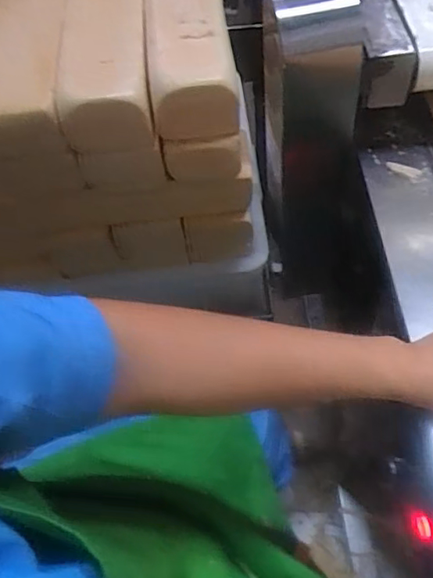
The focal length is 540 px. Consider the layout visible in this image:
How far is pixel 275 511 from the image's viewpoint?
65.0cm

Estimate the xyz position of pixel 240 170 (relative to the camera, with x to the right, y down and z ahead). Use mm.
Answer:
(24, -118, 533)

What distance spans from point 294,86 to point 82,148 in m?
0.28

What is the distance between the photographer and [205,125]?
19.04 inches

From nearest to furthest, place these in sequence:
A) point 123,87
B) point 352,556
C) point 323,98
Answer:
point 123,87
point 323,98
point 352,556

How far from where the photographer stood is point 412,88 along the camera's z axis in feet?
1.75

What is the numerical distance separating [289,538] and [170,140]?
0.46 meters

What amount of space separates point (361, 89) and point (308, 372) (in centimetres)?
30.7

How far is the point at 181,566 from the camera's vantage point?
50.6 cm

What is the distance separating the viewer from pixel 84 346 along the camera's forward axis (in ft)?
1.15

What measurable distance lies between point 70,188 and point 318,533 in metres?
0.94

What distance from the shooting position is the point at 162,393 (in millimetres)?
387

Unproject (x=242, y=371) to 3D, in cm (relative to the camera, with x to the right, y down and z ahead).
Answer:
(1.9, 5.9, 38.7)

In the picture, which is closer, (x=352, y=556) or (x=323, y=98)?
(x=323, y=98)

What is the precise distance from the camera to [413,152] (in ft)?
1.86

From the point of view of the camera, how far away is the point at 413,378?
1.269 ft

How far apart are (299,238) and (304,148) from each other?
0.20 meters

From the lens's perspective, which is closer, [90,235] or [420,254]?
[420,254]

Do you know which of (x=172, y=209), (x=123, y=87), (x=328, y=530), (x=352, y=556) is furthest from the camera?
(x=328, y=530)

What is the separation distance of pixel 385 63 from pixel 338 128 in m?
0.19

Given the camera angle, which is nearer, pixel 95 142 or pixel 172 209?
pixel 95 142

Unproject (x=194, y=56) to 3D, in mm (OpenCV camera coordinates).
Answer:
(-20, -207, 480)

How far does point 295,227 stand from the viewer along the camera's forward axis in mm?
904
